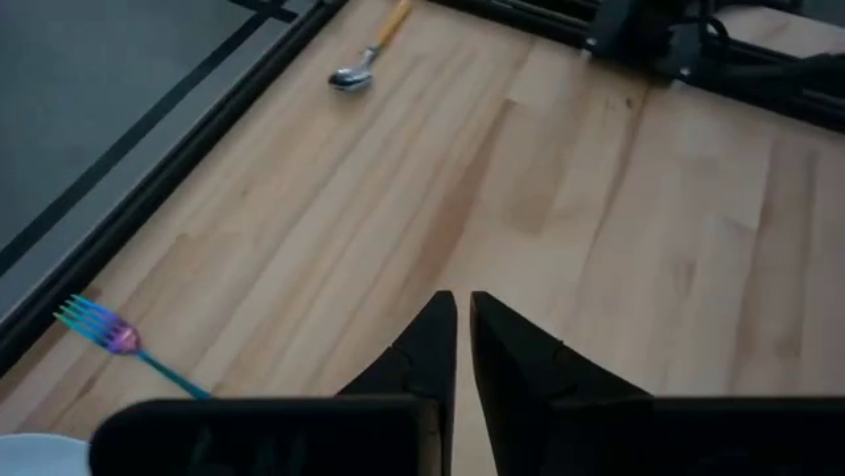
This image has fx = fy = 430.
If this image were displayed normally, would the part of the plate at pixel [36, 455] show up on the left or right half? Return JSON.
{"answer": "left"}
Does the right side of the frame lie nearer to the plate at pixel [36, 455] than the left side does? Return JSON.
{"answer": "no"}
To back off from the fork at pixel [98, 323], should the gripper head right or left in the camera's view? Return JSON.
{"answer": "right"}
